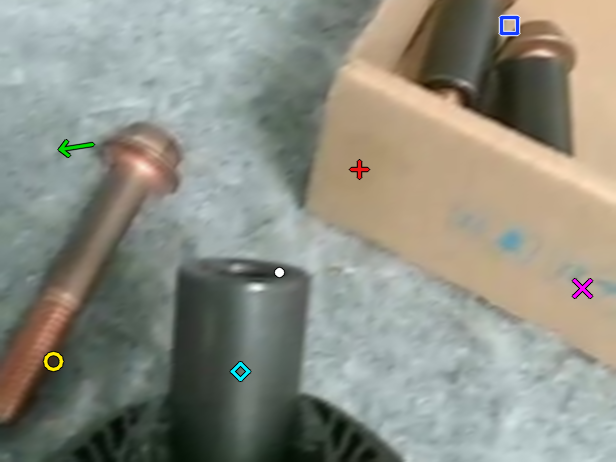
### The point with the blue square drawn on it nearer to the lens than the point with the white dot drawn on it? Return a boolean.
false

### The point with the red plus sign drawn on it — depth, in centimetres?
17.5 cm

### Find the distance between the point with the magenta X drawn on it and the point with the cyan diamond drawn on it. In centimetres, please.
8.8 cm

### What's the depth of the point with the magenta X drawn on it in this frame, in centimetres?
17.2 cm

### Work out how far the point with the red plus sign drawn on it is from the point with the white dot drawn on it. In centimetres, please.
5.9 cm

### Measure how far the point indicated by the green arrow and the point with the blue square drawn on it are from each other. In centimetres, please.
13.2 cm

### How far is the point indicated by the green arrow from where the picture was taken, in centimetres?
19.9 cm

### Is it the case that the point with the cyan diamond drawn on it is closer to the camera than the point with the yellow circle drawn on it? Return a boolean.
true

